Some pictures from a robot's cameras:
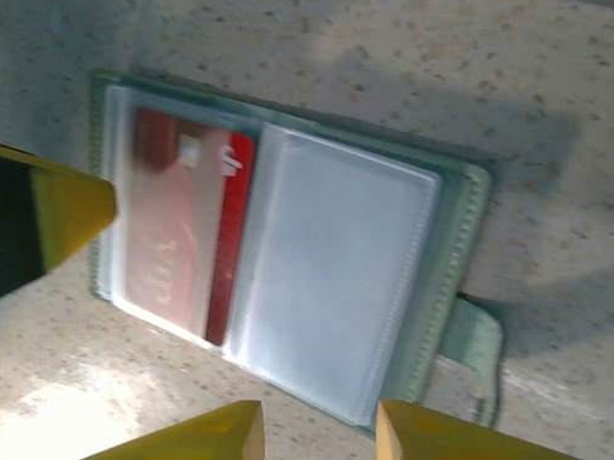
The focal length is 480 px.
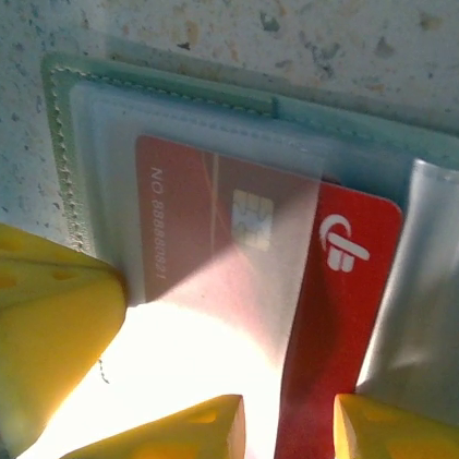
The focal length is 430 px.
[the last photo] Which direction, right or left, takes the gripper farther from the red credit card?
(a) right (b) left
b

